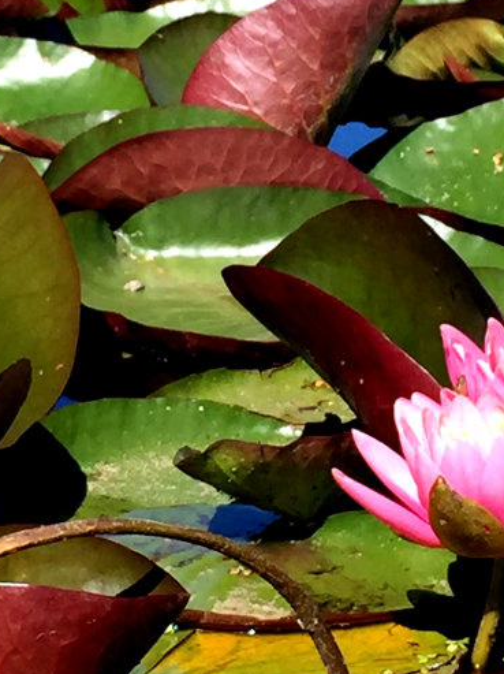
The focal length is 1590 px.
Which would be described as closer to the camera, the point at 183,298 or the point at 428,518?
the point at 428,518

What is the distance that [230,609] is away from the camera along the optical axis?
847 millimetres

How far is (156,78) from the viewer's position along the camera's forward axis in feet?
4.57

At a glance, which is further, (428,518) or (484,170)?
(484,170)

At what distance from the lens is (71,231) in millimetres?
1126

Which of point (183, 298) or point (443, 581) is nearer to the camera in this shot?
point (443, 581)

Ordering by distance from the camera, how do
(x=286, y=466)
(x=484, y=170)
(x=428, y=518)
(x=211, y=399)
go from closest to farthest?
(x=428, y=518) < (x=286, y=466) < (x=211, y=399) < (x=484, y=170)

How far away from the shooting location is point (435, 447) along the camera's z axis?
69 cm

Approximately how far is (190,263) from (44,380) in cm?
21

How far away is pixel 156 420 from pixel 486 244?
31cm

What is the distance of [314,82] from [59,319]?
0.42 m

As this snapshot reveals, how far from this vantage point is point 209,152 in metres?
1.15

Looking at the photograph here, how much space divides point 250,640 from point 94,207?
453mm

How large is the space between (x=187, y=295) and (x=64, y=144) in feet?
0.77

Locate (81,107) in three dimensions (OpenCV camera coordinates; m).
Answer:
(-0.16, -0.21, 1.44)

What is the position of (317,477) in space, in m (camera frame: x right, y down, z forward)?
(0.04, 0.08, 0.87)

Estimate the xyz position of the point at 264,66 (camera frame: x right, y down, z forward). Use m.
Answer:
(0.01, -0.22, 1.29)

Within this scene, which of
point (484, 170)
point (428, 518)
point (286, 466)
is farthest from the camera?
point (484, 170)

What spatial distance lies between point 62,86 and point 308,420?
0.55 meters

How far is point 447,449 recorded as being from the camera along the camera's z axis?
69cm

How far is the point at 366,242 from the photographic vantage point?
0.90 metres

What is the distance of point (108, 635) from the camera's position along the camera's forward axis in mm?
654

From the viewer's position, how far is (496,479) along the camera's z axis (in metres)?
0.68
